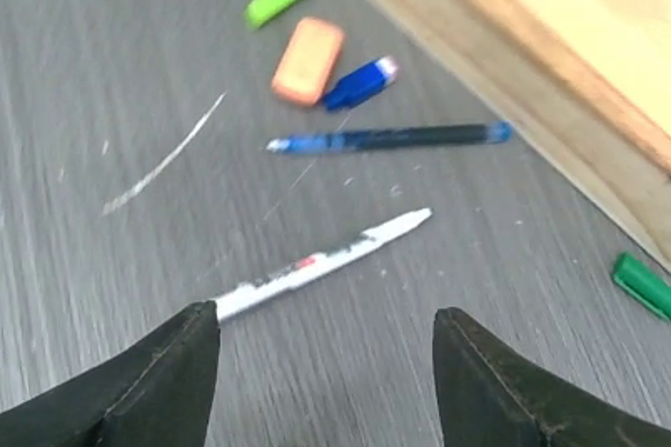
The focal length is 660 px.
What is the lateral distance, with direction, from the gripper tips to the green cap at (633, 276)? 14.4 cm right.
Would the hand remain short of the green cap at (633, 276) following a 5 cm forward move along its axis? Yes.
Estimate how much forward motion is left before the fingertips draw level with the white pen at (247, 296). 7.9 cm.
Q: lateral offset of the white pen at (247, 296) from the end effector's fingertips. 3.4 cm left.
